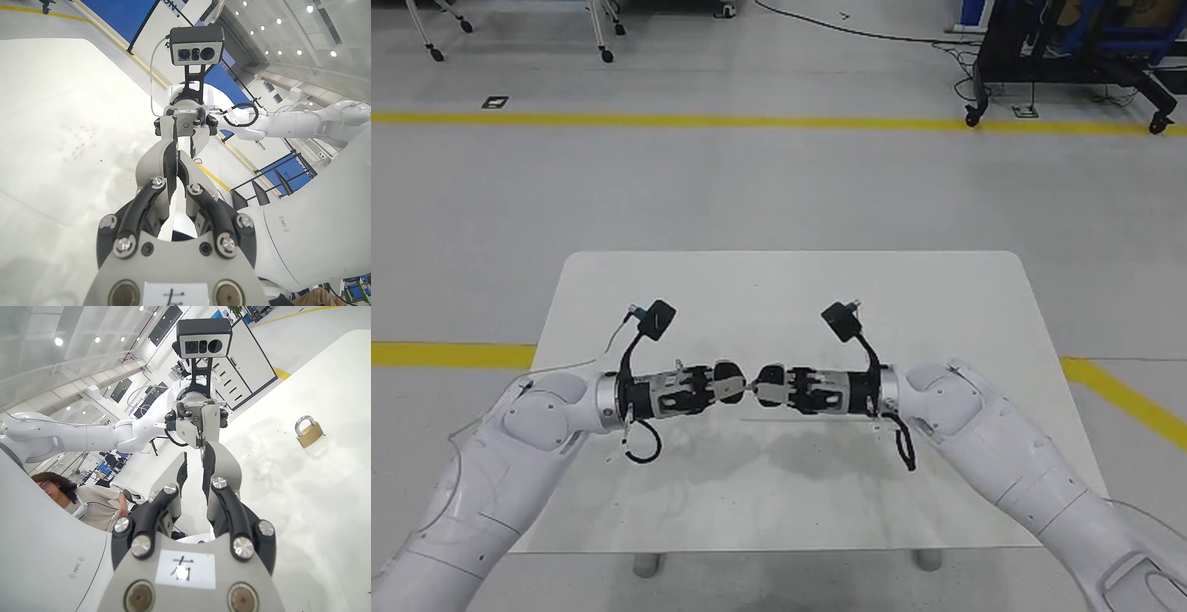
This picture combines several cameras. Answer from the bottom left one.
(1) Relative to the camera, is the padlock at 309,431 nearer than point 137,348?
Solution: yes
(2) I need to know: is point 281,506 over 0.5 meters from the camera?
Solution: no
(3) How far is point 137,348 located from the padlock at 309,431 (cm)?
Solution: It comes to 719.7 centimeters.
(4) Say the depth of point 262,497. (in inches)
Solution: It's 11.0 inches away.
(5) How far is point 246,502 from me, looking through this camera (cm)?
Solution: 30.2 centimeters from the camera.
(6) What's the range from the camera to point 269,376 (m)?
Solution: The depth is 1.818 meters.
